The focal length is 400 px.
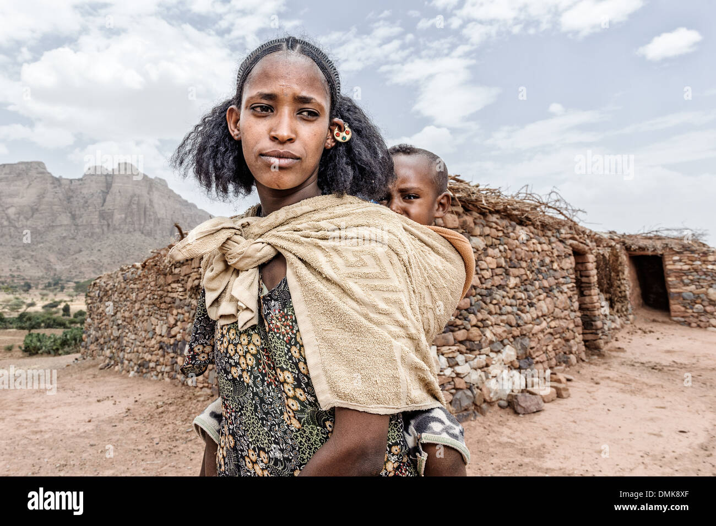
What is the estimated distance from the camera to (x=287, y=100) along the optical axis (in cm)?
101

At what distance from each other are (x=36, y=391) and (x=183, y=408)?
4227 mm

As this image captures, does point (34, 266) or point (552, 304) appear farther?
point (34, 266)

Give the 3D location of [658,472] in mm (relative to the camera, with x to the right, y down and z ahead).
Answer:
(2943, 2050, 3967)

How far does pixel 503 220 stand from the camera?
6.50m

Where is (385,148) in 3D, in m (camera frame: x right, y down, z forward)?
(0.09, -0.36, 1.29)

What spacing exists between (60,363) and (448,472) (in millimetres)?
15257

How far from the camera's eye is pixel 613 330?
1059cm

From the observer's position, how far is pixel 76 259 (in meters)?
48.3

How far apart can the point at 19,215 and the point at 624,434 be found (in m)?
83.8

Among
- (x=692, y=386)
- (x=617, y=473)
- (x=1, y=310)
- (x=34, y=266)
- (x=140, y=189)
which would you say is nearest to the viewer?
(x=617, y=473)

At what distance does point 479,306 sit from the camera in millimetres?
5707

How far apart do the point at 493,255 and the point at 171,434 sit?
204 inches

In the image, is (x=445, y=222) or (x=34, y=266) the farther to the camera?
(x=34, y=266)

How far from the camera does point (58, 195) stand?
70000mm

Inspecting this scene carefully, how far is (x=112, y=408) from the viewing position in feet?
22.0

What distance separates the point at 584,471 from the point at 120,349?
33.2 ft

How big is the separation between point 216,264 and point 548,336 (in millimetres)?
7284

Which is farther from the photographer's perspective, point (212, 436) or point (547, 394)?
point (547, 394)

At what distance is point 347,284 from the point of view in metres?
0.86

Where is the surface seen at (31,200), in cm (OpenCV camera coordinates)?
(-5470, -1043, 6788)

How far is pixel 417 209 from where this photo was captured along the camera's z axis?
2182mm

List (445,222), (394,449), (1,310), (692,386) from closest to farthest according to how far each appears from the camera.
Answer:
1. (394,449)
2. (445,222)
3. (692,386)
4. (1,310)
